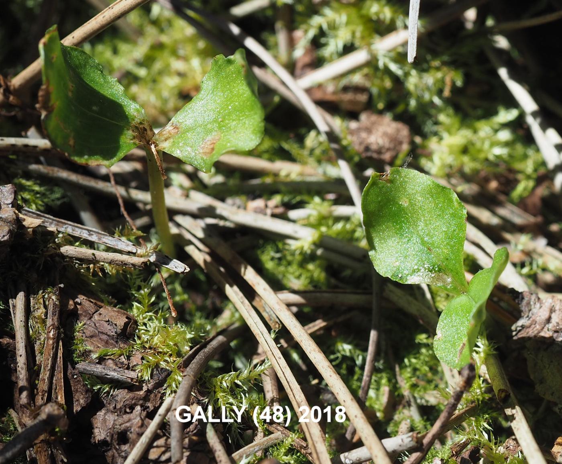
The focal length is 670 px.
How long does the green leaf at pixel (87, 107) measure from end to end? A rough figure will do.
2cm
Please report the distance between the lens and the brown dried stem at pixel (49, 347). A rough figure will do.
9cm
Estimate, in the real 3D scene, the distance from the green leaf at pixel (87, 107) to the brown dried stem at pixel (49, 347). A rough figure will do.
3cm
